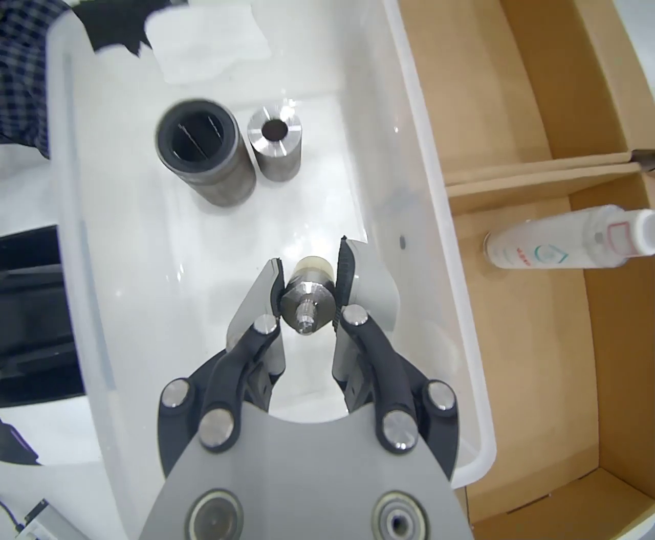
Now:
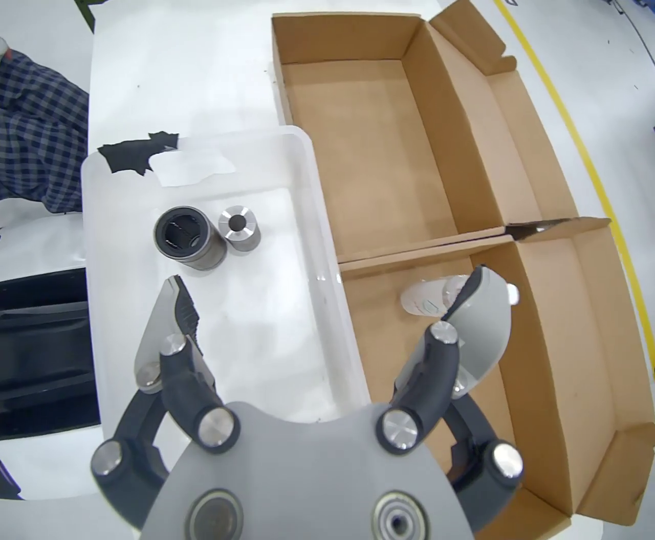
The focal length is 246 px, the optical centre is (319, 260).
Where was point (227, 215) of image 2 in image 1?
[261, 116]
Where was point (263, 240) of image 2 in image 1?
[304, 167]
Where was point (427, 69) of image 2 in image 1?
out of view
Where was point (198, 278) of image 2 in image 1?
[217, 217]
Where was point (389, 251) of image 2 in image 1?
[496, 173]
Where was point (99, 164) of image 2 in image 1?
[75, 35]
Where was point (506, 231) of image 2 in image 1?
[633, 158]
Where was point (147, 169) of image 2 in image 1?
[143, 42]
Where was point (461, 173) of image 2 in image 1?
[568, 81]
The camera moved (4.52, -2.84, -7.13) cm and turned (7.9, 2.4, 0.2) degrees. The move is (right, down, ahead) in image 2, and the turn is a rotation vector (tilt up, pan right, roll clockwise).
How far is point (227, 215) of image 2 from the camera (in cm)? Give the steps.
Match in image 1: (261, 116)
Lens distortion: small
With the camera's turn undone = (261, 116) rotated by (-7.9, -2.4, -0.2) degrees = (254, 157)
Shift in y = 157 − 215 = -58 px
Pixels from centre = 157 − 260 = -103 px
Depth = (focal length × move down − pixels from centre × move ahead) / shift = (246 × (-2.84) − (-103) × (-7.13)) / (-58) = (-698.64 − 734.39) / (-58) = -1433.03 / (-58) = 24.7 cm
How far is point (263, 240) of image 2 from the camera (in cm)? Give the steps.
Match in image 1: (304, 167)
Lens distortion: small
With the camera's turn undone = (304, 167) rotated by (-7.9, -2.4, -0.2) degrees = (294, 204)
Shift in y = 204 − 240 = -36 px
Pixels from centre = 204 − 260 = -56 px
Depth = (focal length × move down − pixels from centre × move ahead) / shift = (246 × (-2.84) − (-56) × (-7.13)) / (-36) = (-698.64 − 399.28) / (-36) = -1097.92 / (-36) = 30.5 cm
